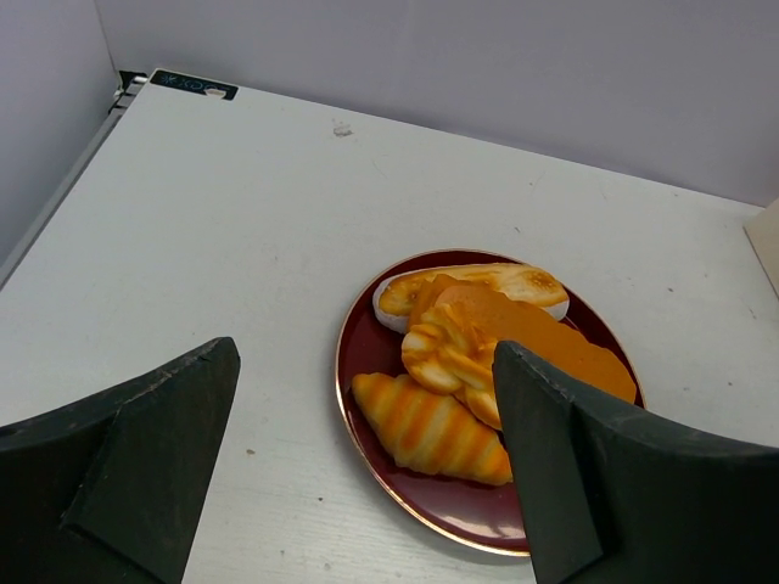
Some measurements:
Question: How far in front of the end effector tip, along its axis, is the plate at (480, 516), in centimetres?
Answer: 2.6

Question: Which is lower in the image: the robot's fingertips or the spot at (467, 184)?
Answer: the robot's fingertips

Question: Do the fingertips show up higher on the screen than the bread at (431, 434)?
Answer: yes

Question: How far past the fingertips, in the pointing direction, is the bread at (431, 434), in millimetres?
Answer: 72

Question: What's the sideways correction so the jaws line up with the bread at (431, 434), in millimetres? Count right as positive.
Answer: 45

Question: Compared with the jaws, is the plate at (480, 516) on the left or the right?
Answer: right

